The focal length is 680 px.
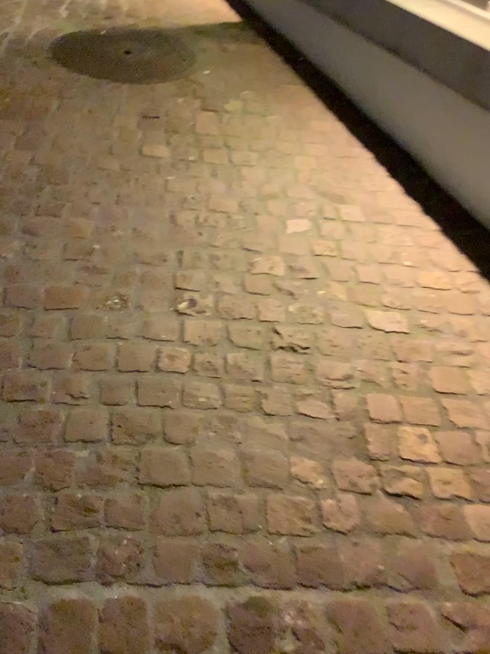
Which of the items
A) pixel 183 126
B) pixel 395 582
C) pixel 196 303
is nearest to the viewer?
pixel 395 582

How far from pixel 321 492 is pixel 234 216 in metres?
1.08

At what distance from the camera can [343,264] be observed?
7.01 ft

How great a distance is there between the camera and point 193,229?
2163 mm

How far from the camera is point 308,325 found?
1.89m

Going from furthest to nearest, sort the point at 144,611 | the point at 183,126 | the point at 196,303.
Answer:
the point at 183,126
the point at 196,303
the point at 144,611

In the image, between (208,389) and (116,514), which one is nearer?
(116,514)

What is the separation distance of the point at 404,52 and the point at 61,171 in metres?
1.37

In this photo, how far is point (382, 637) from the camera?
1.25 m

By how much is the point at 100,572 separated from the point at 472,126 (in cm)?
187

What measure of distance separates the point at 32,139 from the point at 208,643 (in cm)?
194

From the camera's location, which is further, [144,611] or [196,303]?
[196,303]

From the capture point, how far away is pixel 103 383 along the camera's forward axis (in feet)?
5.29

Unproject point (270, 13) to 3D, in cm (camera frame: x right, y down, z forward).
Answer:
(13, -166, 357)

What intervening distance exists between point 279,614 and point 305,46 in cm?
277

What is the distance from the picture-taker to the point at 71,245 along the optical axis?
2018 millimetres

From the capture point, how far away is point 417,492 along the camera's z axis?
152 centimetres

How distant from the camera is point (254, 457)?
152 centimetres

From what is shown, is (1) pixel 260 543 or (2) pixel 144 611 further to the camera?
(1) pixel 260 543

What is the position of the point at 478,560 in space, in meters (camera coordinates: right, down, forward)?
(0.48, 0.48, 1.41)

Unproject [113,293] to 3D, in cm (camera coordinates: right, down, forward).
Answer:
(-37, -9, 188)

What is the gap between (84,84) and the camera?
9.55 ft

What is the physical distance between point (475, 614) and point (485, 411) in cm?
57
